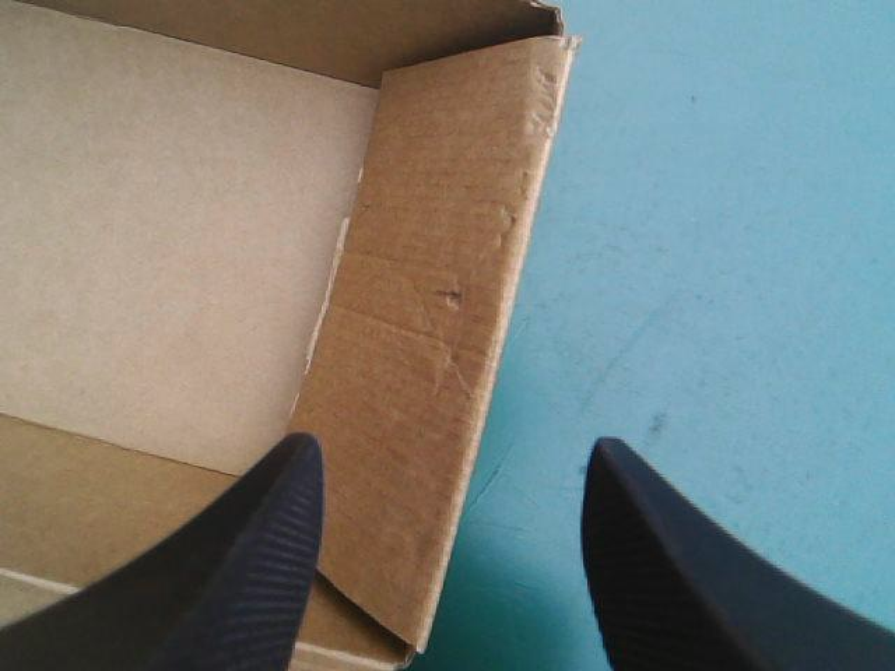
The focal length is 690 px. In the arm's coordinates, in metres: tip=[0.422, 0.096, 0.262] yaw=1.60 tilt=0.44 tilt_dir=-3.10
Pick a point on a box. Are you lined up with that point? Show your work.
Box: at (218, 292)
Where the gripper would land: (451, 443)
Offset right in the picture ≈ -0.102 m
Offset up in the picture ≈ 0.048 m
Picture right, in the arm's axes = (cos(yaw), sin(yaw)) = (cos(1.60), sin(1.60)) = (-0.029, 1.000)
Picture up, in the arm's axes = (-sin(yaw), cos(yaw)) = (-1.000, -0.029)
Move = offset right · picture right + offset up · picture up = -0.102 · (-0.029, 1.000) + 0.048 · (-1.000, -0.029) = (-0.045, -0.103) m
New position = tip + move = (0.422, 0.096) + (-0.045, -0.103) = (0.377, -0.007) m
Length of the move = √((-0.045)² + (-0.103)²) = 0.112 m
Lined up (within 0.02 m)? 0.112 ≥ 0.02, so no
